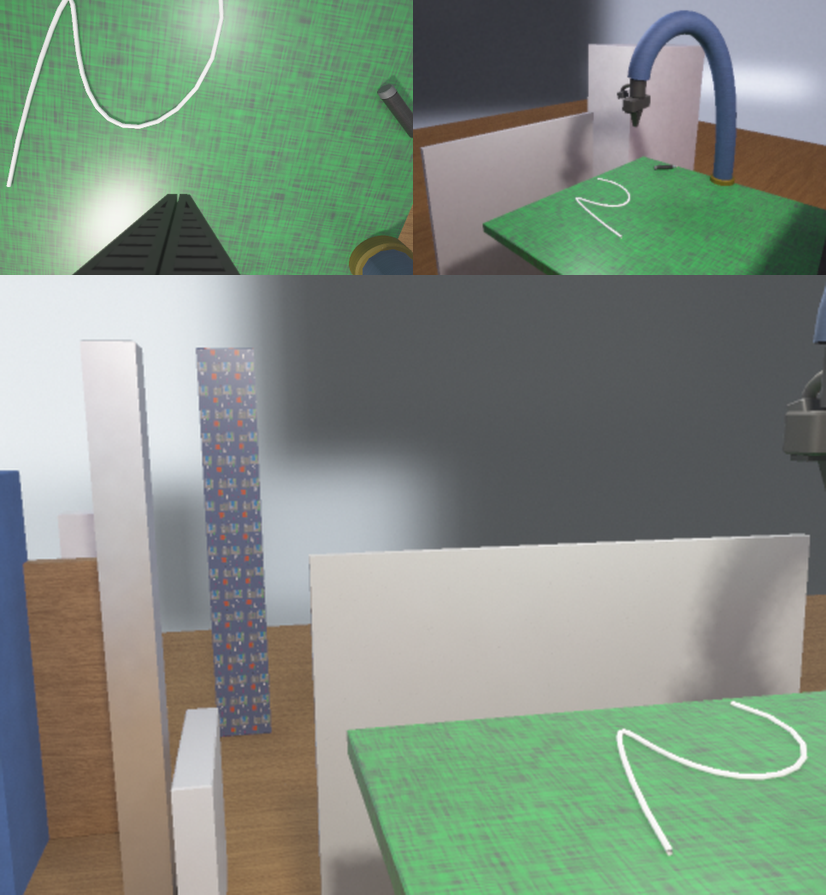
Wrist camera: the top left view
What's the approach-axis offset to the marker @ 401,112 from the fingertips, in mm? 224 millimeters
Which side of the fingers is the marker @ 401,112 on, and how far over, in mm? right 253 millimeters
